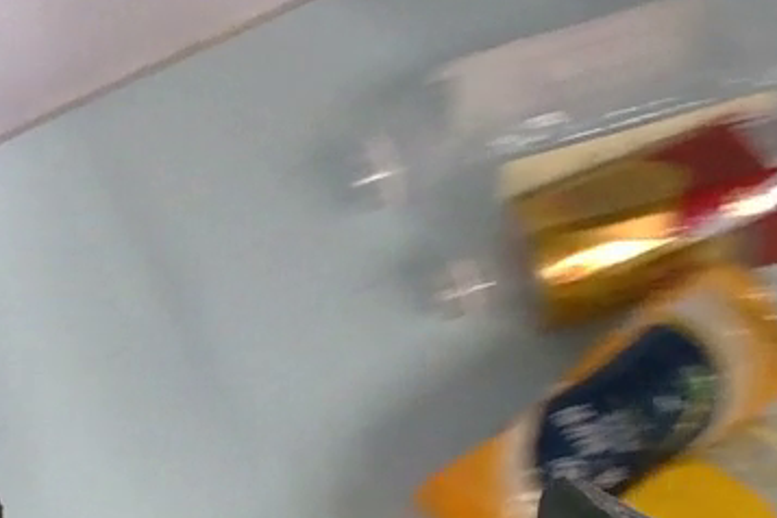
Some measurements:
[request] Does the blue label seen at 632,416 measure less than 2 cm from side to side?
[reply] no
